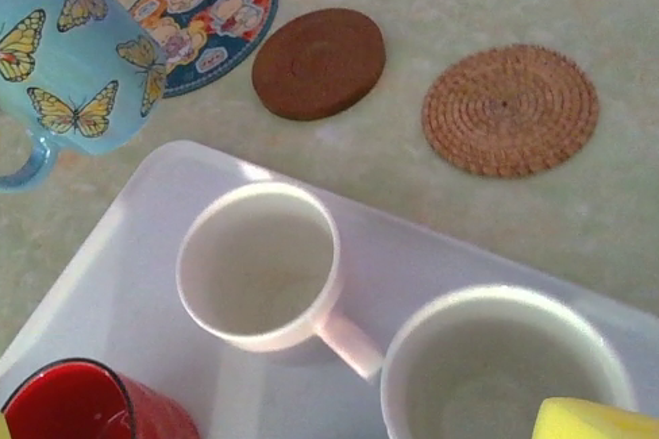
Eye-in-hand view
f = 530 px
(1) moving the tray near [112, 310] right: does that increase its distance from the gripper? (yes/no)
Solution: No.
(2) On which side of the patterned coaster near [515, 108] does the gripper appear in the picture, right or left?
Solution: Left.
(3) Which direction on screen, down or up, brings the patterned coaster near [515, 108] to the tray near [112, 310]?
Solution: Down.
